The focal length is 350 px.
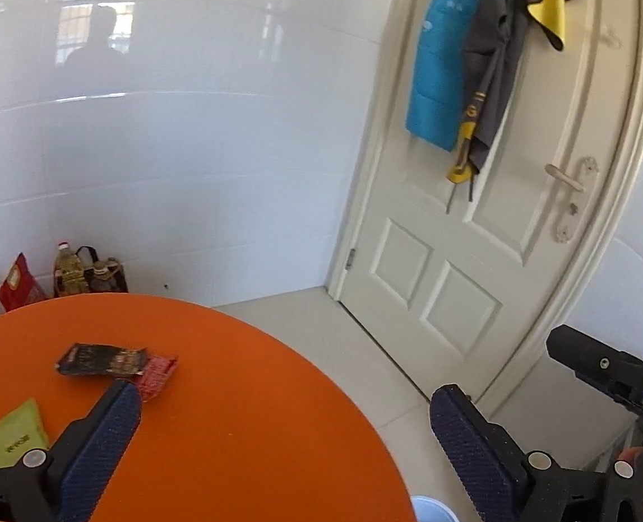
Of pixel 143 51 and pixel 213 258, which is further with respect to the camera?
pixel 213 258

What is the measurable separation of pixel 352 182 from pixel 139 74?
2.818 feet

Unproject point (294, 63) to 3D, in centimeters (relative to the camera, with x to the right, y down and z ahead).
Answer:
(-6.8, -61.7, 96.8)

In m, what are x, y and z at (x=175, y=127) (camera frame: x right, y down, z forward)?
(-0.422, -0.404, 0.924)

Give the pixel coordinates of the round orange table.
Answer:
(255, 454)

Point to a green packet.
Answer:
[12, 434]

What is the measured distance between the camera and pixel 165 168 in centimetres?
98.1

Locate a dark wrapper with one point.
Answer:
(101, 360)

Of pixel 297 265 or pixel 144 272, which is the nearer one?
pixel 144 272

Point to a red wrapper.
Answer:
[157, 378]

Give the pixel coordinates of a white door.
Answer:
[479,258]

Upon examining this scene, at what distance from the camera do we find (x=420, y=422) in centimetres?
108.4

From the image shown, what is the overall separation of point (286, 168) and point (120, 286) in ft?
2.292

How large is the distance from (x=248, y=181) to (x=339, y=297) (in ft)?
2.223

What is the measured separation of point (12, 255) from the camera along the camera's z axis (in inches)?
33.44

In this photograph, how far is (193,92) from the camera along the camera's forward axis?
88.7 centimetres

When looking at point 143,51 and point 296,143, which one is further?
point 296,143

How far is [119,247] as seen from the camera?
1052mm

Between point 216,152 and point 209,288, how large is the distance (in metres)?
0.558

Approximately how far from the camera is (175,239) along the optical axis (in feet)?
3.754

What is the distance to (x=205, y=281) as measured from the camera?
51.44 inches

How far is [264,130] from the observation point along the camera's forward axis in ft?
3.492
